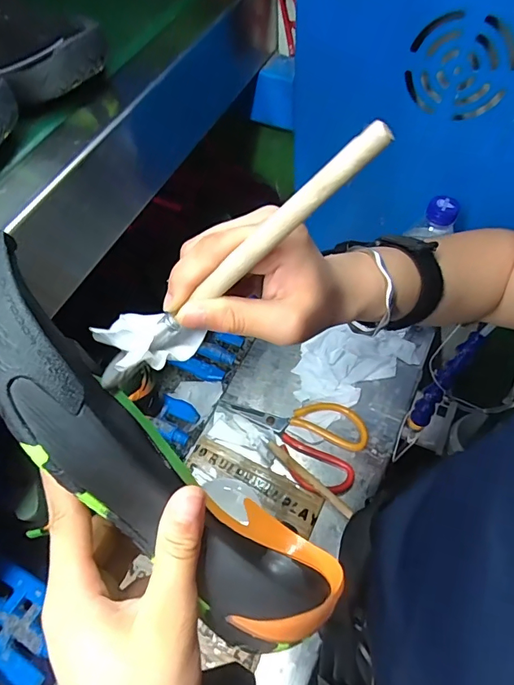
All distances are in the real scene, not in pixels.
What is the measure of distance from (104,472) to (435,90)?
44.4cm

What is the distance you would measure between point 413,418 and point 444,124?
346 millimetres

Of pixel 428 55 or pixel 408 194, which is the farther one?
pixel 408 194

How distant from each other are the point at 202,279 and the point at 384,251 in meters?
0.157

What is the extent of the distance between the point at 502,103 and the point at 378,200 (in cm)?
16.6

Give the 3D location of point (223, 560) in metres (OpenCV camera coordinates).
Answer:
(-0.015, 0.096, 0.192)

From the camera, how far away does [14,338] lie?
0.156m

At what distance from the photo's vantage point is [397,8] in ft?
1.146

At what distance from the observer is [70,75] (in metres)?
0.290

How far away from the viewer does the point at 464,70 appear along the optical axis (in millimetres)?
391

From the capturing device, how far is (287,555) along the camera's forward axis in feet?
0.844

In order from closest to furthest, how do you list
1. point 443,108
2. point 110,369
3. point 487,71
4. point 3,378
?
point 3,378 < point 110,369 < point 487,71 < point 443,108

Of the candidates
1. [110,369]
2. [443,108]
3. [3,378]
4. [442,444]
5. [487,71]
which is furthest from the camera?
[442,444]

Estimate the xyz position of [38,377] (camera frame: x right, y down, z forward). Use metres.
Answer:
(-0.079, 0.013, 0.157)

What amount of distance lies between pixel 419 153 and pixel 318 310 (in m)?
0.346

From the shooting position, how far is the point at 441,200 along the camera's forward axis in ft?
1.534

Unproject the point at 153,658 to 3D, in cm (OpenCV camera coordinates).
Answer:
(-3.9, 11.9, 16.4)

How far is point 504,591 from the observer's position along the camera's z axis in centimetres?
18.9

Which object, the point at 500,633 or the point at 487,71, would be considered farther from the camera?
the point at 487,71

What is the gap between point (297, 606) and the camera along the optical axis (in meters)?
0.199

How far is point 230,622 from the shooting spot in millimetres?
189

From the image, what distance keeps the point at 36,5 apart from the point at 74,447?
15.45 inches
